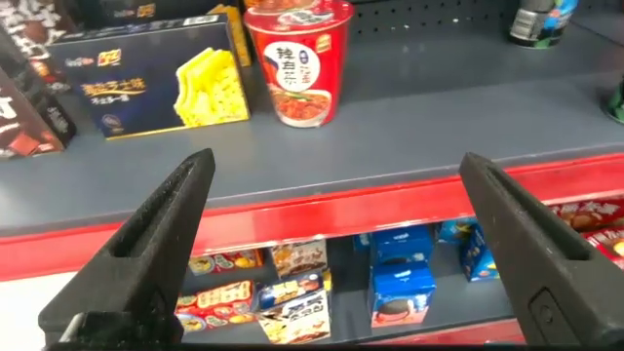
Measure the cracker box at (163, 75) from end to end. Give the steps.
Real size ≈ 15.8 cm
Edge pixels: (75, 88), (238, 65)
Size in pixels = √((238 - 75)² + (88 - 65)²) = 165 px
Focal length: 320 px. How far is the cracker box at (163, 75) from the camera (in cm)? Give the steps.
Distance from the camera = focal length · real size / size in pixels = 320 · 15.8 / 165 = 30.6 cm
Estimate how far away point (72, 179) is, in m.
0.306
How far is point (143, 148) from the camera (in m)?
0.332
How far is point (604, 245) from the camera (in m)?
0.546
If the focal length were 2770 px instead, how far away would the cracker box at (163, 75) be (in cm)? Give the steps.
Distance from the camera = focal length · real size / size in pixels = 2770 · 15.8 / 165 = 265.2 cm
